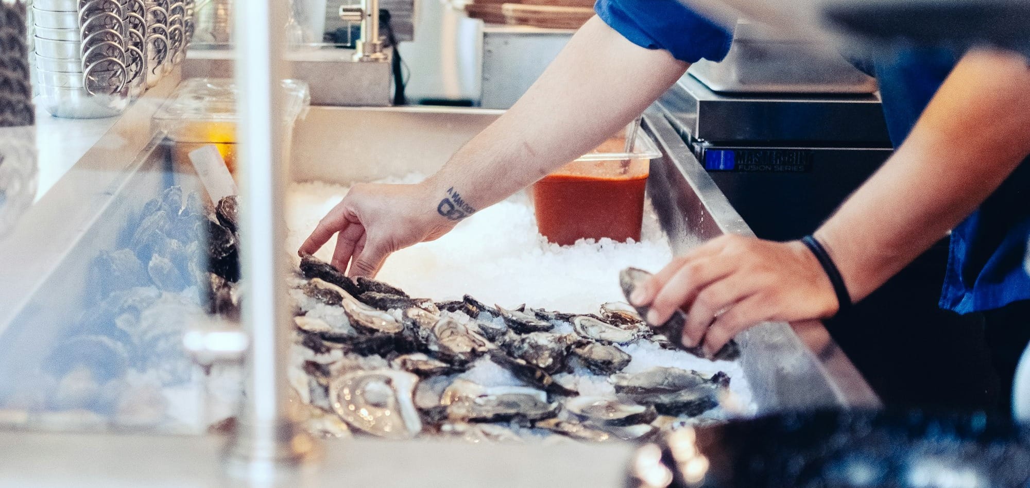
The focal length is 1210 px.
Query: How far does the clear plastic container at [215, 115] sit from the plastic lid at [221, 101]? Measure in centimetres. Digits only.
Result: 4.6
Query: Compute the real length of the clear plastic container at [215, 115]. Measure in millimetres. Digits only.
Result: 164
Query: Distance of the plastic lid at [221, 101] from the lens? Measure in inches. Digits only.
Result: 50.8
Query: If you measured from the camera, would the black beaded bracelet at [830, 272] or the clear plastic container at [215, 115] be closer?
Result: black beaded bracelet
